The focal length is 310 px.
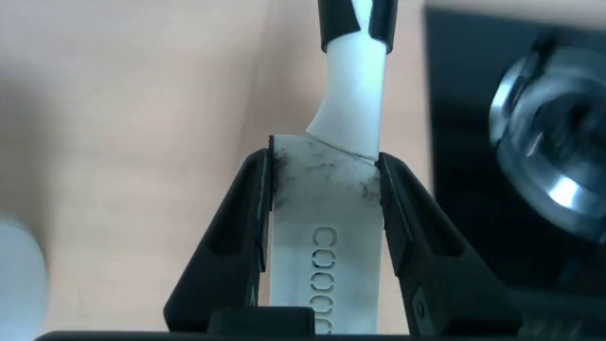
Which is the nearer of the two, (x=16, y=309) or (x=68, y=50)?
(x=16, y=309)

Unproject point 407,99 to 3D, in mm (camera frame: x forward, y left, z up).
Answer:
(360, -123, 82)

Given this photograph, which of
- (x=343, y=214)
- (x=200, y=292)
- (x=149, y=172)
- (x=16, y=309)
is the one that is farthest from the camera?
(x=149, y=172)

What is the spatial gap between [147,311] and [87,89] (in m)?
0.24

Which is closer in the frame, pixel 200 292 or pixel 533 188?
pixel 200 292

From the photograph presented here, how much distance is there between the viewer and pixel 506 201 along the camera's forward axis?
0.32 metres

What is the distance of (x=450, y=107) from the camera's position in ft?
1.18

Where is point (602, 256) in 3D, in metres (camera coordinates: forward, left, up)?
(0.305, -0.299, -0.086)

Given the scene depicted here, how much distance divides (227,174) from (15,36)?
310 millimetres

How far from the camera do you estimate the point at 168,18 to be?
1.235ft

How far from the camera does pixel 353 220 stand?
0.375 ft

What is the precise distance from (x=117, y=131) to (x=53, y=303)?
0.16 metres

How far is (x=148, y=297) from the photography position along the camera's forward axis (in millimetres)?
259

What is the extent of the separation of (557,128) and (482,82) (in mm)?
94

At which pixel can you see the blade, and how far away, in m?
(331, 204), 0.114 m

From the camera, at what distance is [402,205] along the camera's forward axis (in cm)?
9.4

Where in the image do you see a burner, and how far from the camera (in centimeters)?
(554, 123), 33.8 centimeters

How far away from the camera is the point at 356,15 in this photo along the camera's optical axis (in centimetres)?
10.9

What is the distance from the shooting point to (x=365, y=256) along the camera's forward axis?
0.379 ft
